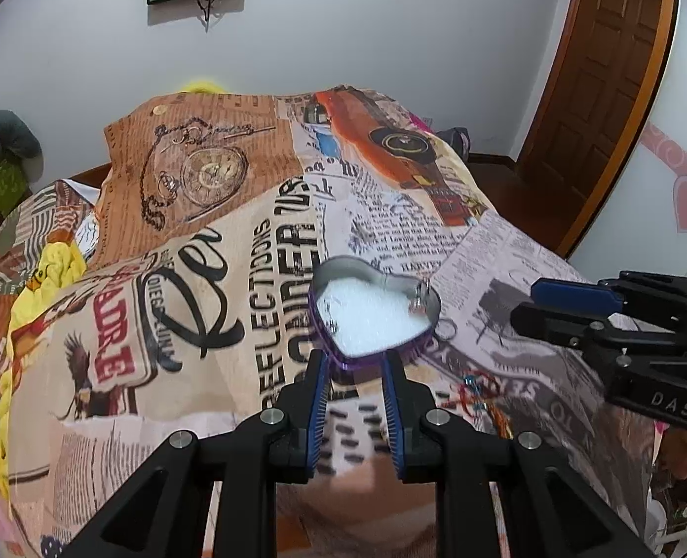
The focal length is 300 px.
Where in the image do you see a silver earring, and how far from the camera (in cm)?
(418, 302), 23.2 cm

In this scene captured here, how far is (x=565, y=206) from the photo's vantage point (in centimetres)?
155.0

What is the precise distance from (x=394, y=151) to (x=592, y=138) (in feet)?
5.22

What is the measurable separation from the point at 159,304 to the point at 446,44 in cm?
173.7

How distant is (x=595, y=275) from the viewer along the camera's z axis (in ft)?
3.06

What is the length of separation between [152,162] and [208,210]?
0.16 meters

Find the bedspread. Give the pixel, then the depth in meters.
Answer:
(198,281), 0.273 meters

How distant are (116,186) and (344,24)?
1.20m

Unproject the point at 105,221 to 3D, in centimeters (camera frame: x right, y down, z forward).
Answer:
(-45.1, -10.9, 43.5)

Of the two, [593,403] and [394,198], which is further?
[394,198]

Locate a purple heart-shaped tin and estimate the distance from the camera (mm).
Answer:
(418, 348), 210 mm

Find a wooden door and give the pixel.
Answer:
(603, 89)

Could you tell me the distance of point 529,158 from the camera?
174.6 cm

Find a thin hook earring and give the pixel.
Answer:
(332, 328)

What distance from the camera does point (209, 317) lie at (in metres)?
0.26

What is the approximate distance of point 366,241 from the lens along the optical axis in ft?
1.02

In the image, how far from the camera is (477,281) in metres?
0.29

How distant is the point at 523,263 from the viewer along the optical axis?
30.8cm

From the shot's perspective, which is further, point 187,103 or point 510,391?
point 187,103

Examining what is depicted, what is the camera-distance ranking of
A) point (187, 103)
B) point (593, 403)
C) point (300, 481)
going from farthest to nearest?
point (187, 103) > point (593, 403) > point (300, 481)

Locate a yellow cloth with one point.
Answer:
(45,271)

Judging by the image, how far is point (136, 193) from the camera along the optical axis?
1.466 feet

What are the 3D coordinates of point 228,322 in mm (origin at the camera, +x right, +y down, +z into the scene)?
(-97, 36, 240)
